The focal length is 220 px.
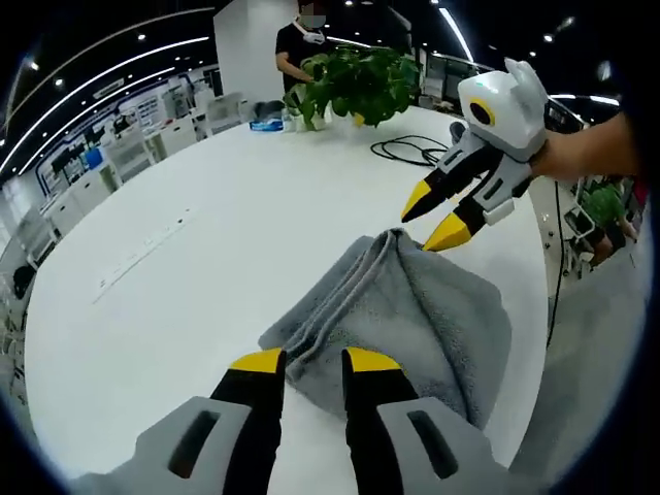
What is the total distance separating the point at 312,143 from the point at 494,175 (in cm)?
52.2

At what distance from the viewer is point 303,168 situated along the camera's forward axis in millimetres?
449

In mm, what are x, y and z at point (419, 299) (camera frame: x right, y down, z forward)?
(84, 42, 177)

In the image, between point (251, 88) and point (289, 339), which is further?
point (251, 88)

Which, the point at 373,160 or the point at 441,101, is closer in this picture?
the point at 373,160

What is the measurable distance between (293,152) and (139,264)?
44.5cm

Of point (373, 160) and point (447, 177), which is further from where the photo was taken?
point (373, 160)

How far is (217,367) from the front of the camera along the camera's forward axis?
173mm

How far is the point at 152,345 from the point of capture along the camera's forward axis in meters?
0.179

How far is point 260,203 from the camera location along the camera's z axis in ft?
1.179

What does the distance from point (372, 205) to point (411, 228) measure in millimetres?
76

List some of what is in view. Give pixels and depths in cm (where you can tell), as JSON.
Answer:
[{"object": "grey towel", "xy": [413, 320], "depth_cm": 17.0}, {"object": "white table", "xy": [206, 268], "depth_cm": 26.1}, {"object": "potted plant", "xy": [356, 83], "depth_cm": 43.6}, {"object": "black cable", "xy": [413, 150]}]

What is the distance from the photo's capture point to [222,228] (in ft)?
1.042

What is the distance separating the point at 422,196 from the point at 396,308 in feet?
0.390

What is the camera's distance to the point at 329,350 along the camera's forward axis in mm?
159

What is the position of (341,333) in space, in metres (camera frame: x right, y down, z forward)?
(0.015, 0.065, 0.166)

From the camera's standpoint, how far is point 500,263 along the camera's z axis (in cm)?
24.6

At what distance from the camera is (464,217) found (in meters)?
0.161
